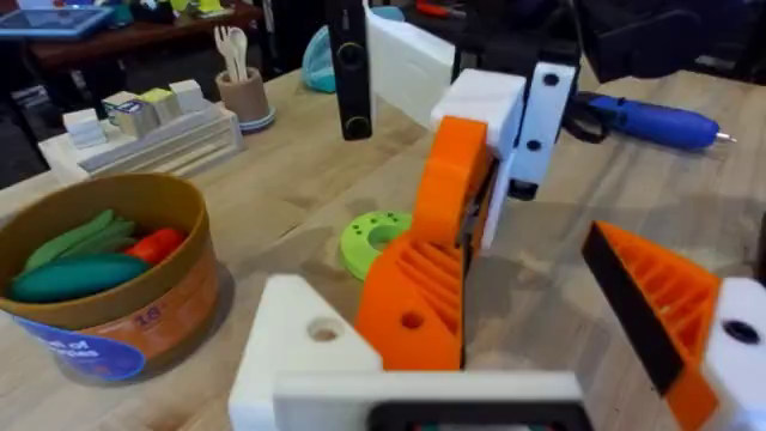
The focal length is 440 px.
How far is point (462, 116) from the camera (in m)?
0.19
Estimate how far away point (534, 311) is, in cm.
36.4
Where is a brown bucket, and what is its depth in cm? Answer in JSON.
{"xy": [121, 331], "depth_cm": 27.4}
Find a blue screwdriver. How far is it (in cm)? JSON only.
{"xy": [679, 129], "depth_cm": 54.5}
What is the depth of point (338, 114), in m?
0.65
